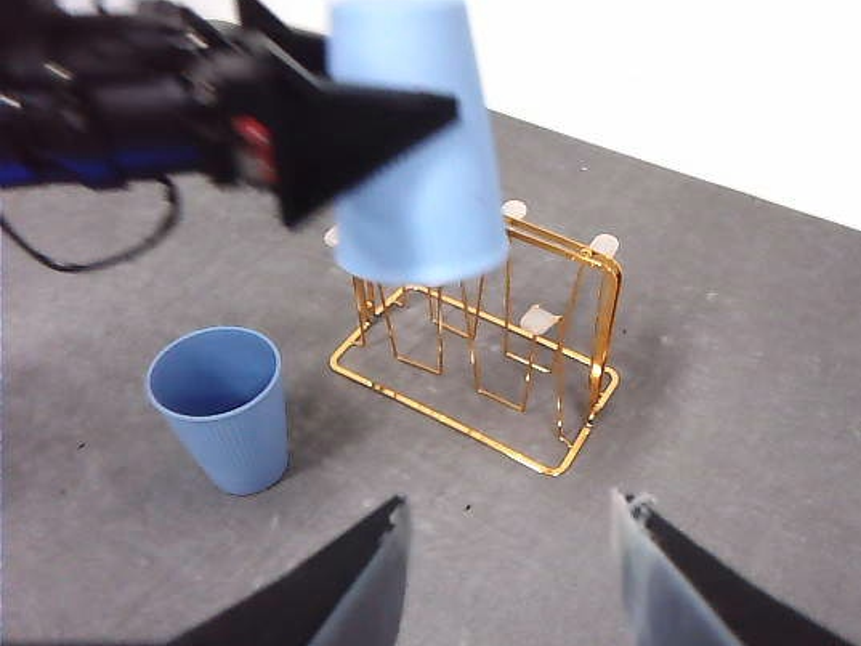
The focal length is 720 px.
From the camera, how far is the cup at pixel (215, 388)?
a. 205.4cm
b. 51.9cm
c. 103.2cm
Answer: b
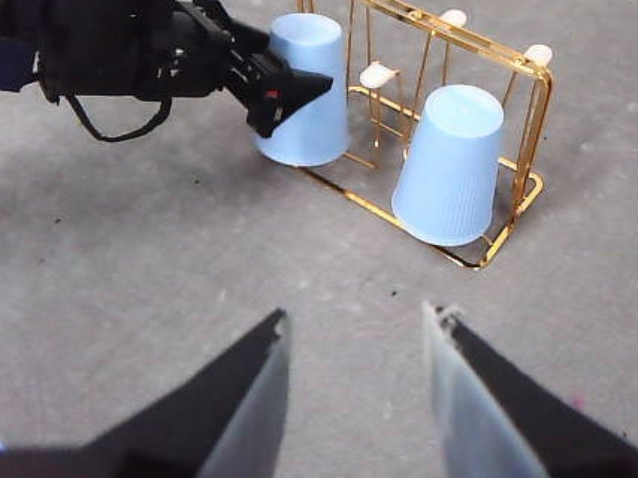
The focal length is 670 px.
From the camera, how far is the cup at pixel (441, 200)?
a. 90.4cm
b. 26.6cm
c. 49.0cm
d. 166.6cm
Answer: c
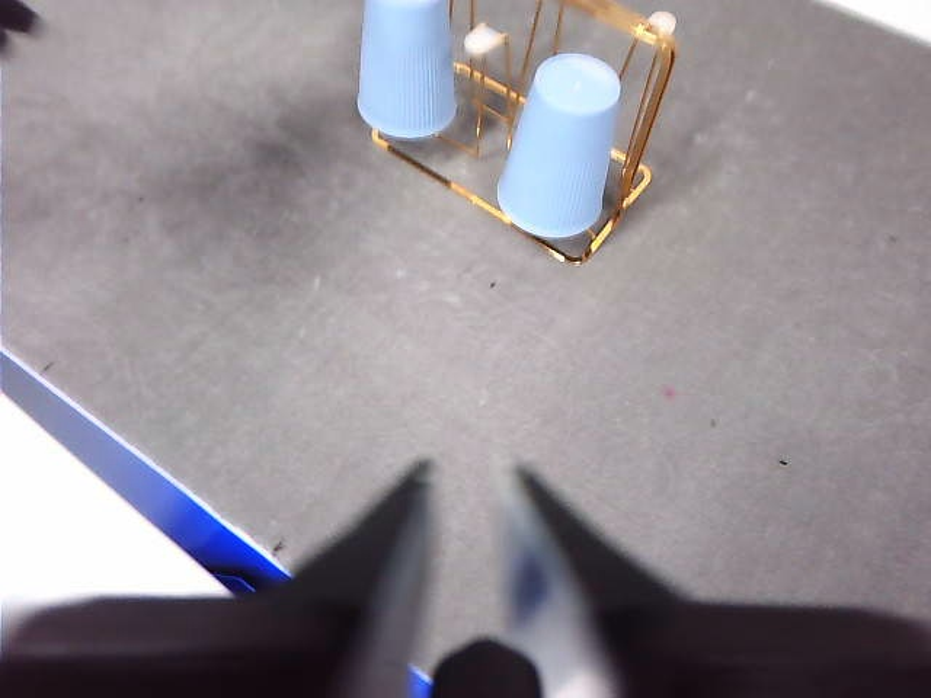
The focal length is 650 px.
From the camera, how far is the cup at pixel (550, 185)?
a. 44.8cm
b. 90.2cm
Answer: a
